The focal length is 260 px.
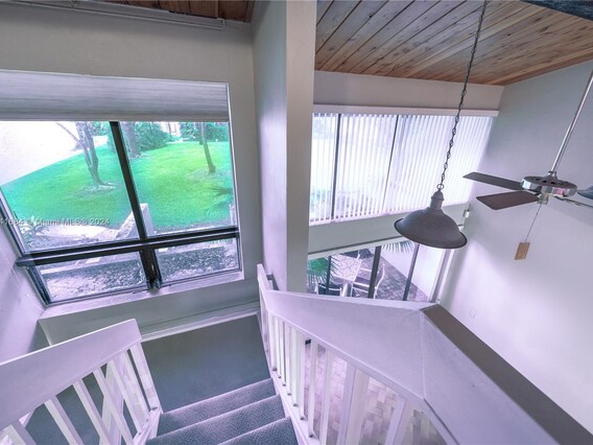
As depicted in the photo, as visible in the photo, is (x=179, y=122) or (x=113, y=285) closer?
(x=179, y=122)

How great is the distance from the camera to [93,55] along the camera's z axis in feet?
6.62

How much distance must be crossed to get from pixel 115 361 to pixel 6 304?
5.83 ft

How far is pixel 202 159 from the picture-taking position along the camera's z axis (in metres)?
2.66

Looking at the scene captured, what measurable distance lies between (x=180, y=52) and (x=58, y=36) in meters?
0.78

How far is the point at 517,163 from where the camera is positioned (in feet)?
9.85

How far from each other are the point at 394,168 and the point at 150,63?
2.59 metres

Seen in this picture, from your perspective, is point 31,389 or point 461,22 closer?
point 31,389

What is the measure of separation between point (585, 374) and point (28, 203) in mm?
5565

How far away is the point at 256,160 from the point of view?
2.69m

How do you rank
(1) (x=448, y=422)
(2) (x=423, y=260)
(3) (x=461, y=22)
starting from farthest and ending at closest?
(2) (x=423, y=260) > (3) (x=461, y=22) > (1) (x=448, y=422)

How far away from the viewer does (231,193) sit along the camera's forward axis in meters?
2.87

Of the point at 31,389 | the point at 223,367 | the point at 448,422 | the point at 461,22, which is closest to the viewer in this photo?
the point at 448,422

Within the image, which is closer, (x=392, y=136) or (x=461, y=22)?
(x=461, y=22)

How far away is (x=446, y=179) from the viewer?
342 centimetres

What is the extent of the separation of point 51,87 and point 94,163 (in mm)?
614

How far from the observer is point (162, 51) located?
2124 mm

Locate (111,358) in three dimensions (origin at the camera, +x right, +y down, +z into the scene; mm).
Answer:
(-899, 666, 1310)

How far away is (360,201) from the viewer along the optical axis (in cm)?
305

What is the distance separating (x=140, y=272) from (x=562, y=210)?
182 inches

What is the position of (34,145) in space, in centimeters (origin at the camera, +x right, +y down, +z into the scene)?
(-216, -64, 226)

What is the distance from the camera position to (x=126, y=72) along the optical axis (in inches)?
82.8

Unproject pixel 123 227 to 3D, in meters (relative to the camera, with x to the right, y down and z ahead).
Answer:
(-1.74, 0.05, 2.72)
